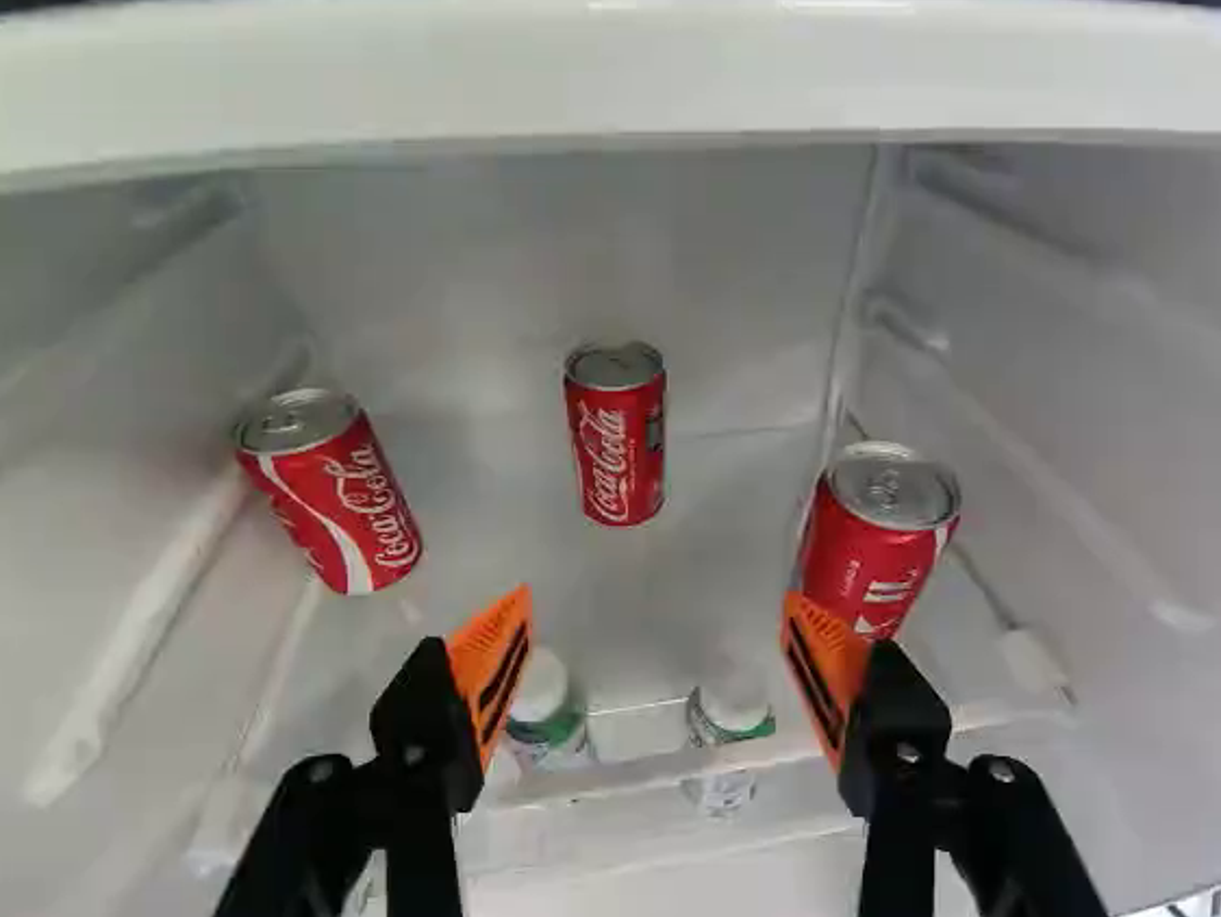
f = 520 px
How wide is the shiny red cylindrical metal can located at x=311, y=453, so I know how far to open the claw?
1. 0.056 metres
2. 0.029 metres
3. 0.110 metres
1.

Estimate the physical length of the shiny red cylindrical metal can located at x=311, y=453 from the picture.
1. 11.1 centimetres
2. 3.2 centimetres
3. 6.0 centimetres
1.

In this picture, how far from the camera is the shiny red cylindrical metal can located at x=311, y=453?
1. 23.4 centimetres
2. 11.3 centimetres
1.

